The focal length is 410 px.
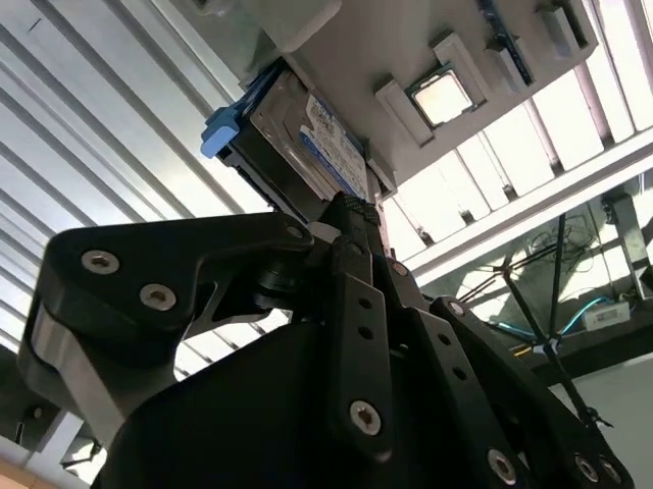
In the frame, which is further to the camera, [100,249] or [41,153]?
[41,153]

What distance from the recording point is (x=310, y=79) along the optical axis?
0.266 meters

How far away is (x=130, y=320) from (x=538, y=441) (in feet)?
0.284

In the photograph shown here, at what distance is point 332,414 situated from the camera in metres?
0.062

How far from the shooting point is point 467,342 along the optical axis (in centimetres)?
10.8

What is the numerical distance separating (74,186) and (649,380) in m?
1.859

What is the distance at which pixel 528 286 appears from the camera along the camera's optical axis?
1431mm

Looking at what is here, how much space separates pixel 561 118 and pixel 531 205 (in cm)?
7.4

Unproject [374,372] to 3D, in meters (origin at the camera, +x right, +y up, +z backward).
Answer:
(0.009, -0.024, -0.075)

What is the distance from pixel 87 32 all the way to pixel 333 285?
29.7 centimetres

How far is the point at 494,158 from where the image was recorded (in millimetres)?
326

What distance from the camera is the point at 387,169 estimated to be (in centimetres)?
30.2

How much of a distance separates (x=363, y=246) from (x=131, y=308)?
0.241 ft

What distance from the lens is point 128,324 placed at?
2.62 inches

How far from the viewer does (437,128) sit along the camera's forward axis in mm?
300

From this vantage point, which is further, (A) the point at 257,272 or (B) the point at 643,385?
(B) the point at 643,385

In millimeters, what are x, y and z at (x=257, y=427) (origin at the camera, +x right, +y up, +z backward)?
(-10, -29, -63)

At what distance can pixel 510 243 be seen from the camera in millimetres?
1343

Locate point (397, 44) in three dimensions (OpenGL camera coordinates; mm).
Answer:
(49, 134, -272)

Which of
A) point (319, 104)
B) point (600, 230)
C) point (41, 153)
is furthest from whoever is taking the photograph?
point (600, 230)

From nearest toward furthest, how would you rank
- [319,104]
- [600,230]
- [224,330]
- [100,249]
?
[100,249], [319,104], [224,330], [600,230]

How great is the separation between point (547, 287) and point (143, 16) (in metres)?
1.507

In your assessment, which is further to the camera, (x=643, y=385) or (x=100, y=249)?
(x=643, y=385)
